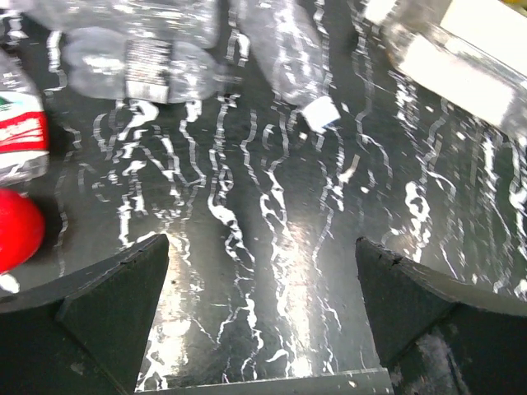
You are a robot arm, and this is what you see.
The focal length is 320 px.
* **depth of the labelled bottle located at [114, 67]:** 11.0 in
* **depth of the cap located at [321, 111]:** 12.3 in
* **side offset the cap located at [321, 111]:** right: 2.2 in
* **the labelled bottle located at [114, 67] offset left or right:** left: 5.2 in
